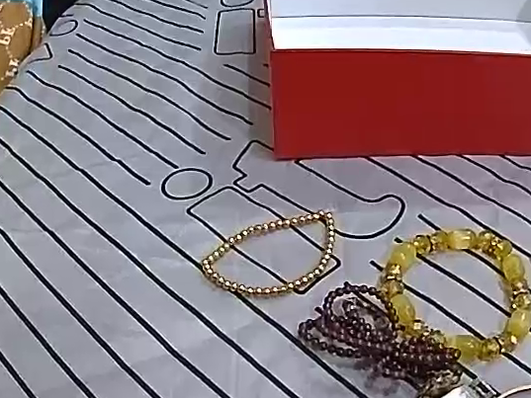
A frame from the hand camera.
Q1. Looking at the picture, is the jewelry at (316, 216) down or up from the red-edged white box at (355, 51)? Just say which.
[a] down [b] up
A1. [a]

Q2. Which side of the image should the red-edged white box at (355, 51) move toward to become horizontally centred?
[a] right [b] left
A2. [b]

